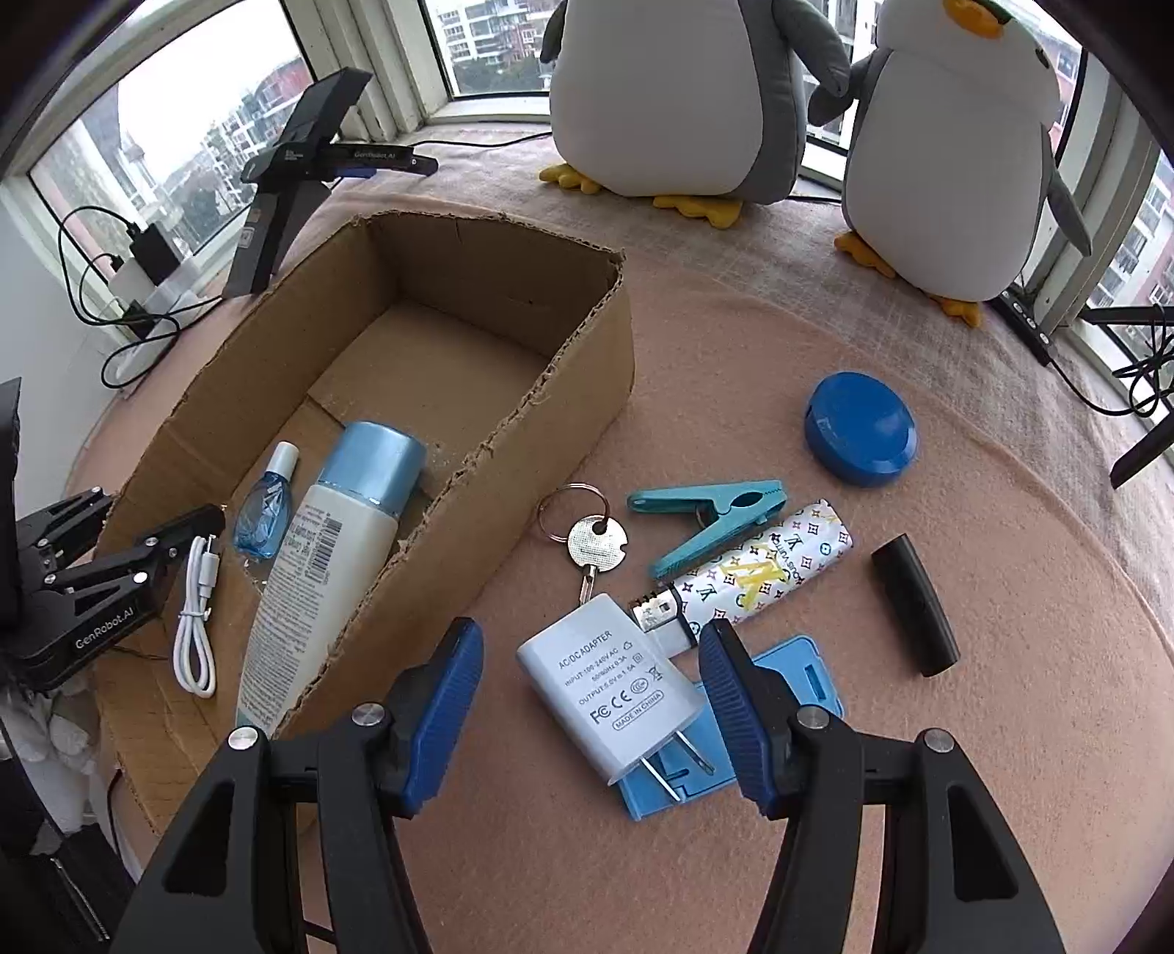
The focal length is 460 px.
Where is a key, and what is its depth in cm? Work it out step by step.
Pixel: (593, 551)
Endpoints: (575, 562), (624, 552)
Apparent size = √((624 − 575)² + (562 − 552)²) = 50 px
True size ≈ 1.8 cm
Depth = focal length × true size / apparent size = 460 × 1.8 / 50 = 16.6 cm
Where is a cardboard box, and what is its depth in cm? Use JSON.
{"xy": [475, 336], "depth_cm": 20.7}
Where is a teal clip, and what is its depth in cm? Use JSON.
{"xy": [727, 511], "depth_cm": 15.0}
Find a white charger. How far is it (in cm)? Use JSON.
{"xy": [601, 674], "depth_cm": 12.0}
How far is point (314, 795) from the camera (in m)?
0.06
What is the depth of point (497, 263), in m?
0.17
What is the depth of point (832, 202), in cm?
23.2
